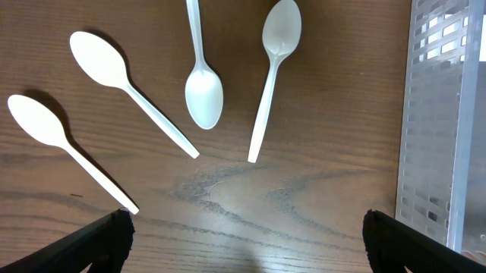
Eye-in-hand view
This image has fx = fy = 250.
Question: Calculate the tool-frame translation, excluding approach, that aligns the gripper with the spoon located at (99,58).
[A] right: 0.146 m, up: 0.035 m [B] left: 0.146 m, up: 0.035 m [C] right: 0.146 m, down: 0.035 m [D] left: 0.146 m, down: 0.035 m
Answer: B

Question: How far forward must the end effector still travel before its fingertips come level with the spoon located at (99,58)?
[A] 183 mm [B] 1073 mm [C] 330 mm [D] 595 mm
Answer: A

